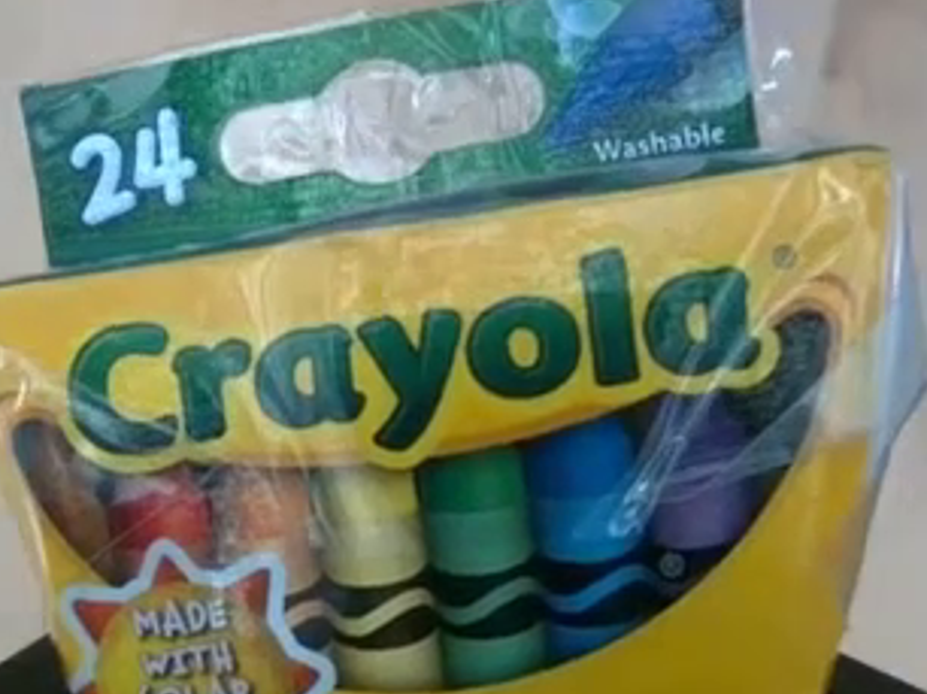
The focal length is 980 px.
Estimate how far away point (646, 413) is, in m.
0.07
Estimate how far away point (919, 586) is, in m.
0.21
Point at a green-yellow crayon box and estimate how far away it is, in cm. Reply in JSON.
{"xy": [437, 465], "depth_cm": 6.9}
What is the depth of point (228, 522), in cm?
7.1
